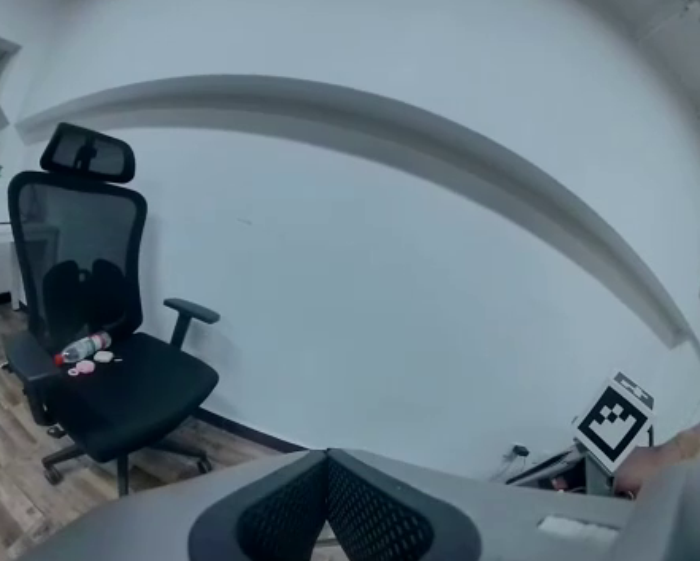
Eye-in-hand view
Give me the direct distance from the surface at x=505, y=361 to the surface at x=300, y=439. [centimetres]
99.4cm
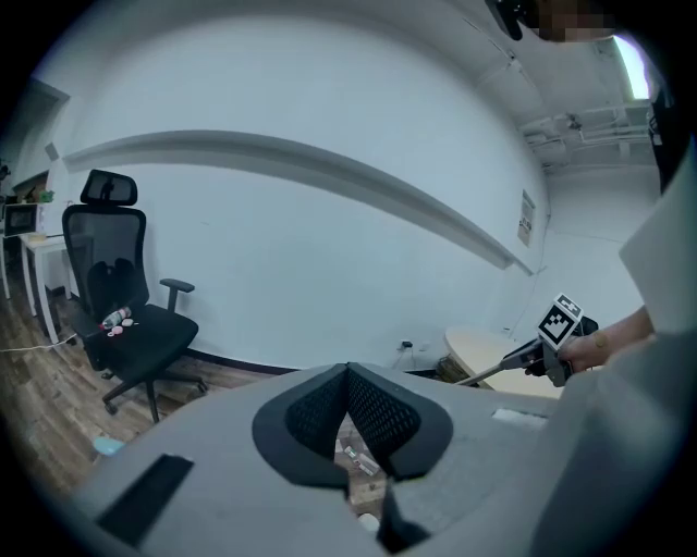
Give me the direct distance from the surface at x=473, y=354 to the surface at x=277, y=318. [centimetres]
110.5cm
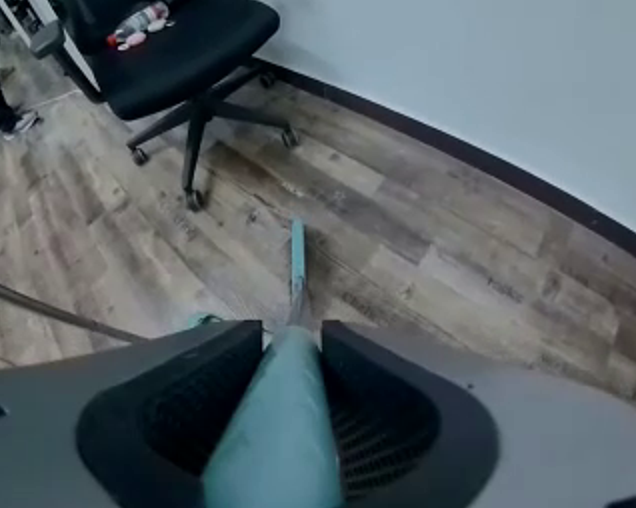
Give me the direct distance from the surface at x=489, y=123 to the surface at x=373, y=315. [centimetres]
60.8cm
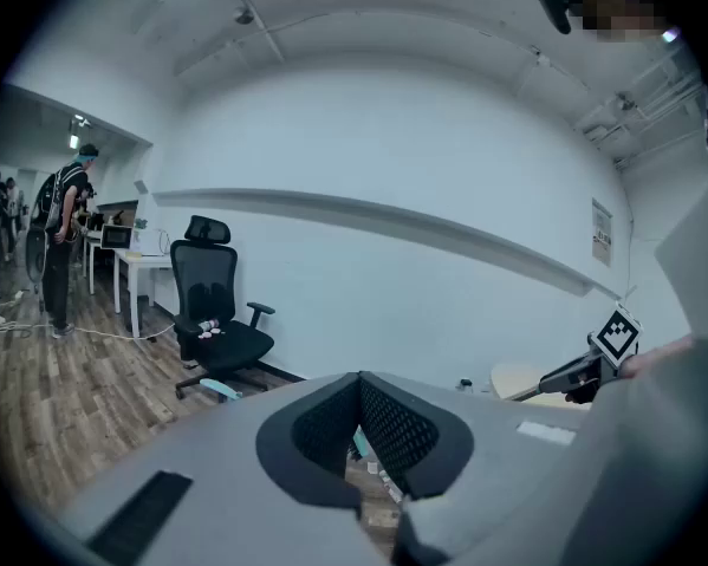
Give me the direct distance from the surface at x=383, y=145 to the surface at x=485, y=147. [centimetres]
71.8cm
